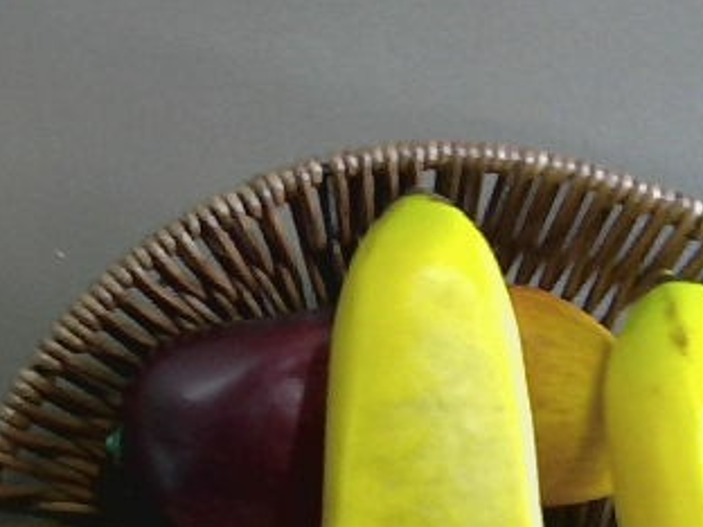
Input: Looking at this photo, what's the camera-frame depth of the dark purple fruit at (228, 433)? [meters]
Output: 0.220 m.
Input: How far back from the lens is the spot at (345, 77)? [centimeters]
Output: Around 29.4 cm.
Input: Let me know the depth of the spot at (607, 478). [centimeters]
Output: 23.3 cm or so.
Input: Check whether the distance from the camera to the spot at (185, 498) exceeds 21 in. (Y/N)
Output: N
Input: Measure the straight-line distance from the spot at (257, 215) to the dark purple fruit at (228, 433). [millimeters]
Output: Looks like 53 mm.
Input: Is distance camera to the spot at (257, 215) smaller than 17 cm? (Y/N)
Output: N
